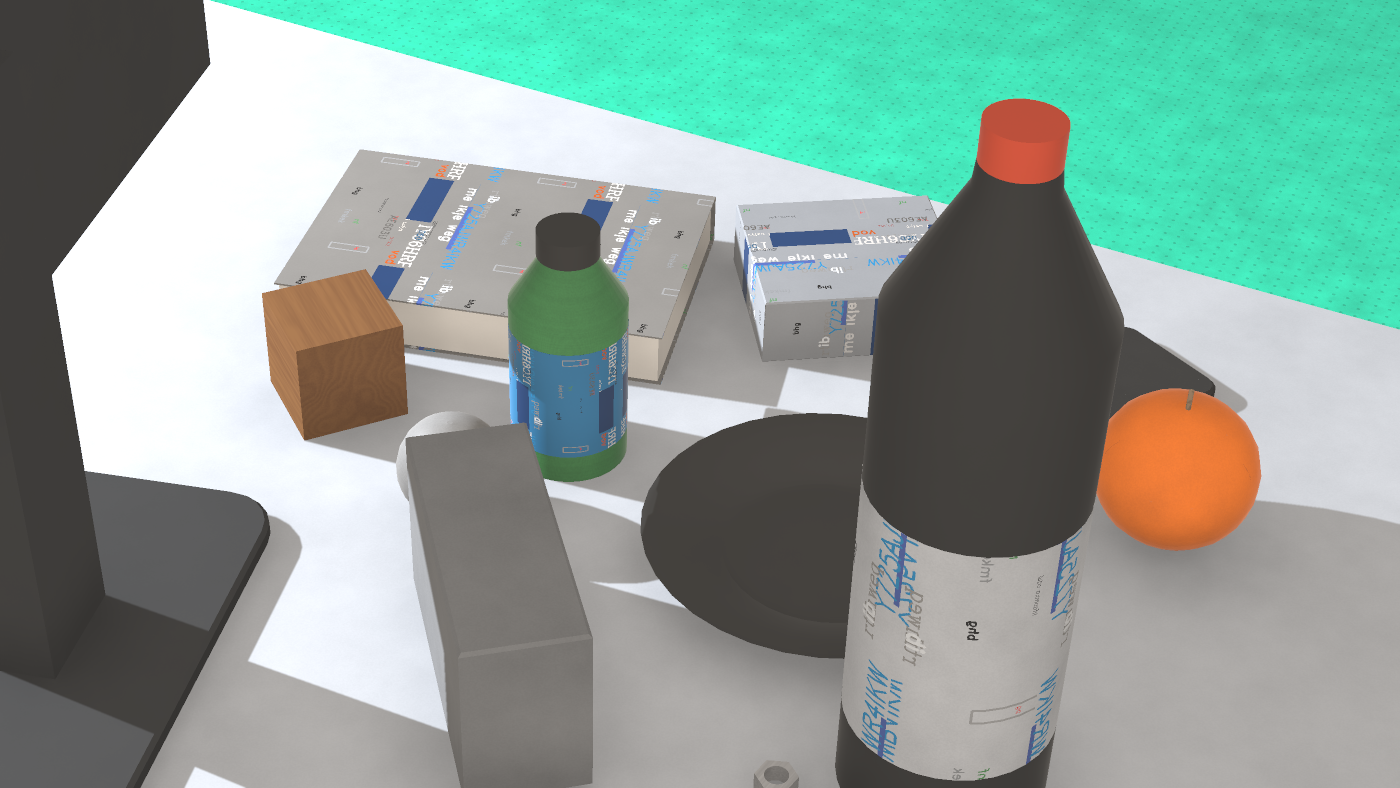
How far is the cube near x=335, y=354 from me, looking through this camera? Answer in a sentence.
The cube near x=335, y=354 lies at roughly 43.2 in from the camera.
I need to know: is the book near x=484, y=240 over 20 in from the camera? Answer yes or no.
Yes.
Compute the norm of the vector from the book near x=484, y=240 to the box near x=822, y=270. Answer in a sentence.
The real-world distance between the book near x=484, y=240 and the box near x=822, y=270 is approximately 7.2 in.
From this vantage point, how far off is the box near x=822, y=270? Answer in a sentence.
The distance from the camera to the box near x=822, y=270 is 46.7 in.
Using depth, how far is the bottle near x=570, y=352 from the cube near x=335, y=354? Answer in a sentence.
The 3D distance between the bottle near x=570, y=352 and the cube near x=335, y=354 comes to 4.9 in.
